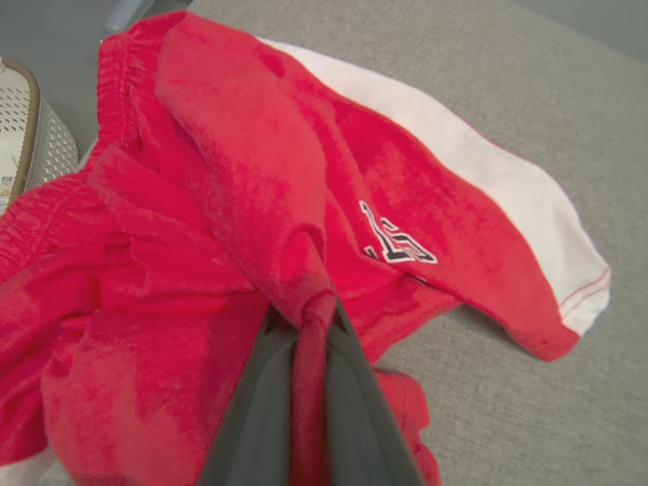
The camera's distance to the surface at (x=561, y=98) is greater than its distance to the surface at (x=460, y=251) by 0.067 m.
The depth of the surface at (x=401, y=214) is 0.138 m.
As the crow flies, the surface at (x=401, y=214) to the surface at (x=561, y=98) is 0.147 m.
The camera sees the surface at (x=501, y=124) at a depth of 0.187 m.
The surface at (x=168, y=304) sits 0.118 m from the camera.
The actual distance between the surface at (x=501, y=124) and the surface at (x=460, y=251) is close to 0.098 m.
